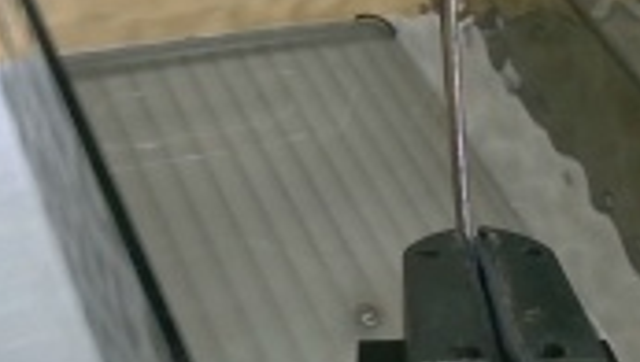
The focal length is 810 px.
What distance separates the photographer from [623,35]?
26.7 cm

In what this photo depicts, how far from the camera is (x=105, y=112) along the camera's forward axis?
0.898 ft

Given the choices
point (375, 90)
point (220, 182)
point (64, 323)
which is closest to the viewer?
point (64, 323)

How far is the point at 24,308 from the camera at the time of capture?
0.224 meters

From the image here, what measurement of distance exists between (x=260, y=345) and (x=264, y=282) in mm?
21

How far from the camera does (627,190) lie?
0.237 meters

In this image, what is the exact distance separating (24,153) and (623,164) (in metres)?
0.182

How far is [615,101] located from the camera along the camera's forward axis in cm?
23.7

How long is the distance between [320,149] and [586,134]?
91 mm

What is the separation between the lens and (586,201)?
0.254m

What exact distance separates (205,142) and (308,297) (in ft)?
0.218

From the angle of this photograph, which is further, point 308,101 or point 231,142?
point 308,101

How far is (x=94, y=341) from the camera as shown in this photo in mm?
221

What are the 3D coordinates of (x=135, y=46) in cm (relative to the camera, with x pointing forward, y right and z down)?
(29.5, -6.4, -4.7)

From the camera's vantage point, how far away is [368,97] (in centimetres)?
30.6

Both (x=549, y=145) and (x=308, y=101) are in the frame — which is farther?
(x=308, y=101)

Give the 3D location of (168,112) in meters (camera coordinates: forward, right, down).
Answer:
(0.279, -0.050, -0.022)

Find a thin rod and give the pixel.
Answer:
(449, 20)
